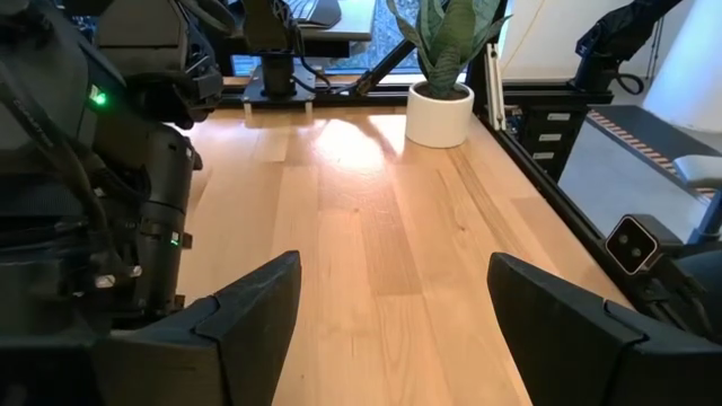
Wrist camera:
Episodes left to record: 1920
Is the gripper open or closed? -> The gripper is open, with a wide gap between its fingers.
What's the camera's distance to the white pot at (438, 111)? Measure in m. Just the number. -> 0.521
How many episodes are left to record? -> There are 1920 episodes left to record.
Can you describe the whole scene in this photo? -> A pale wooden tabletop fills the middle of the view, with a green leafy plant in a white pot near its far edge. Black robot equipment with small green lights stands on the left, and two dark gripper fingers reach in from the bottom. Beyond the table there are windows, a black drawer unit and more black equipment on the right.
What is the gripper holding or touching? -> The gripper isn't holding or touching anything.
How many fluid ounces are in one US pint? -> One US pint is 16 US fluid ounces.
